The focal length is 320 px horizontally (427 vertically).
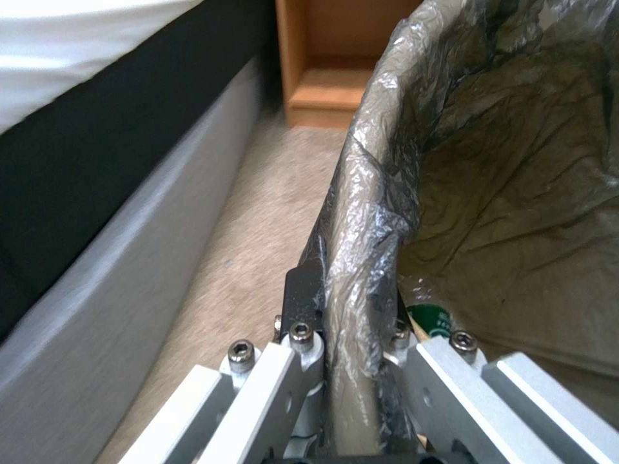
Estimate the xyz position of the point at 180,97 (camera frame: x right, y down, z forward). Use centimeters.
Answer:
(-21.0, -17.0, 51.9)

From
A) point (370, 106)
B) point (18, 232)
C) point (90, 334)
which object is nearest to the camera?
point (370, 106)

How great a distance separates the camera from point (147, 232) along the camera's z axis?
0.46 m

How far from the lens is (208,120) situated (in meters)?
0.61

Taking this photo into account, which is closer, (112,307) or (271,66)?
(112,307)

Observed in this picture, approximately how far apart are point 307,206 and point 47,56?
489 mm

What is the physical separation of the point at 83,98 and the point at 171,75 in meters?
0.15

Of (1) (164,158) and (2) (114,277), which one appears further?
(1) (164,158)

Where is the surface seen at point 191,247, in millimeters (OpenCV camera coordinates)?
(-215, 17, 579)

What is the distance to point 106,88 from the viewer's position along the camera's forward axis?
14.75 inches

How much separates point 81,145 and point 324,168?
0.54 m

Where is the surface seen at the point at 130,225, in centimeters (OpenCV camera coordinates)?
(-24.7, -0.9, 43.6)

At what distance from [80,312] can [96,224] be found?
0.09 meters

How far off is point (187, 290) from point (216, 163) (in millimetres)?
205

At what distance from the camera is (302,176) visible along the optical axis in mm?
779

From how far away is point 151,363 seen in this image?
1.619ft

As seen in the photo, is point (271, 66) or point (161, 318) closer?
point (161, 318)

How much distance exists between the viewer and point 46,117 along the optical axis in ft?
1.04

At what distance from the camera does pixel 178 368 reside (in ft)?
1.61

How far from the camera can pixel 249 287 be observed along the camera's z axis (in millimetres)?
584

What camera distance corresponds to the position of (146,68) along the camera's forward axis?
0.43 m

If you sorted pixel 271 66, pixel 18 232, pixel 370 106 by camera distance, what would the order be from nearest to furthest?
pixel 370 106, pixel 18 232, pixel 271 66

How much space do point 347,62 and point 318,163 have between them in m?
0.41
